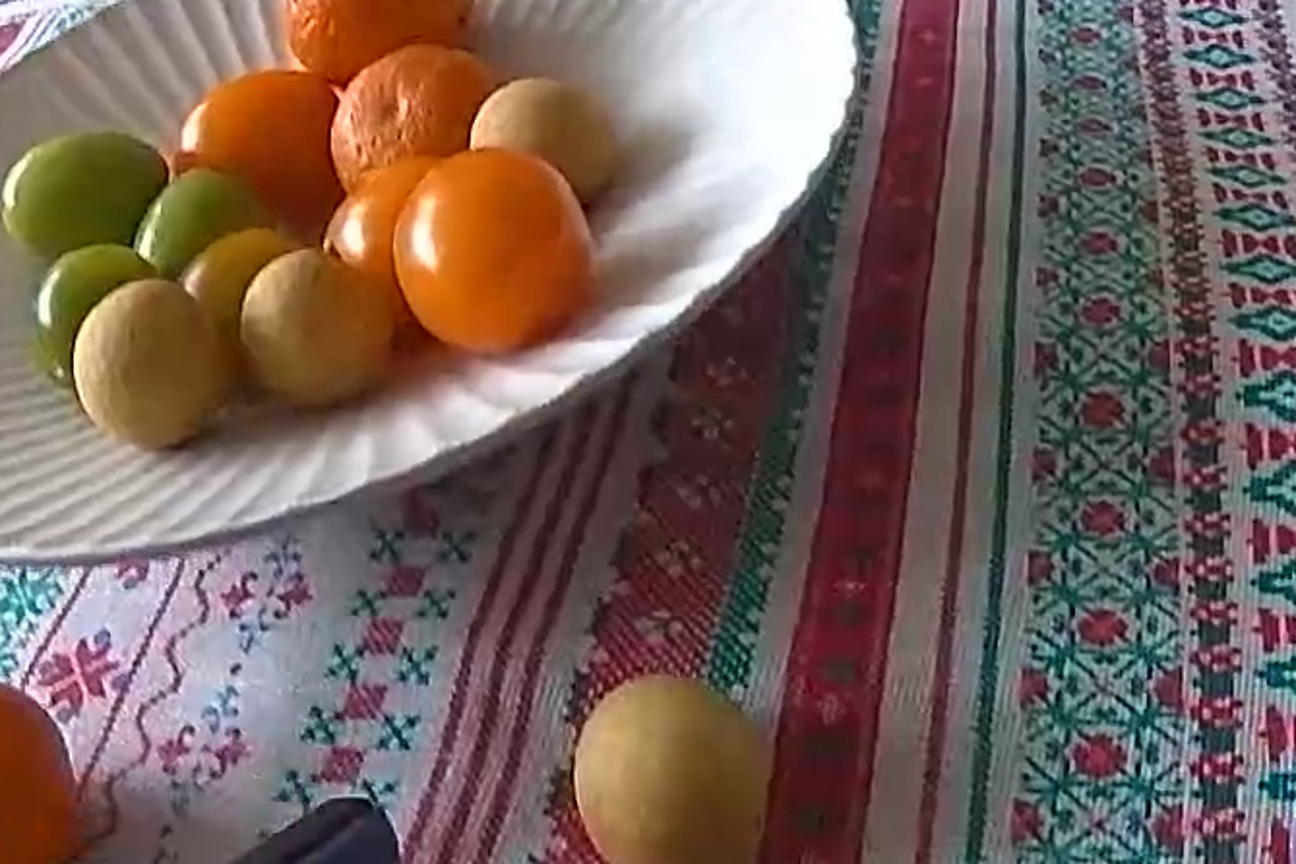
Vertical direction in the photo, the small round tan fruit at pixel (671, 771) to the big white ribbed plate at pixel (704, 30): up.
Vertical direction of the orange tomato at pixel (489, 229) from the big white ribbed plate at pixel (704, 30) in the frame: down
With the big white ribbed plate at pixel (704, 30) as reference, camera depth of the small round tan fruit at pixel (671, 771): closer.
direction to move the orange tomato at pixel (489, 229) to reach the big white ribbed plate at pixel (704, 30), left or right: right
